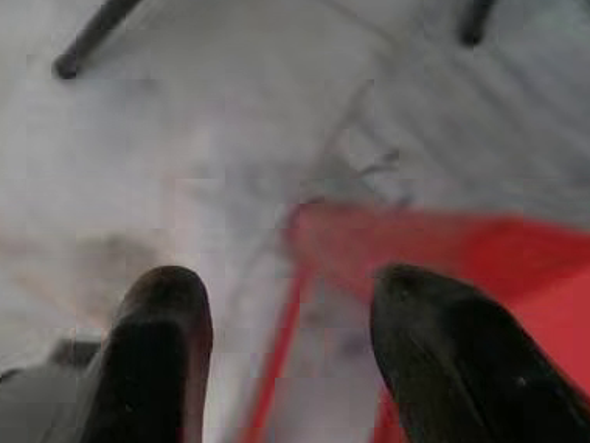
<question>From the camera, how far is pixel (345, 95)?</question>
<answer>Roughly 26.9 in.</answer>
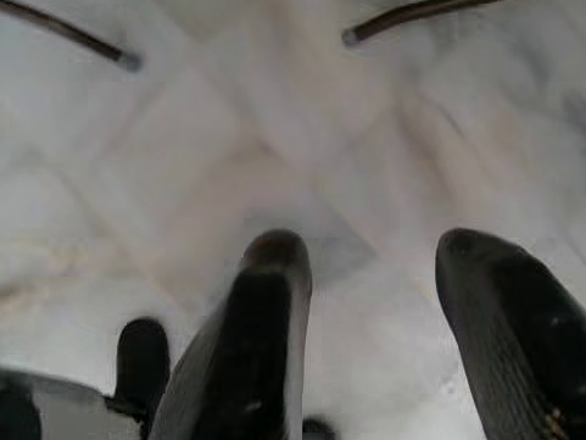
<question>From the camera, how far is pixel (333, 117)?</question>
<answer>Roughly 27.7 in.</answer>
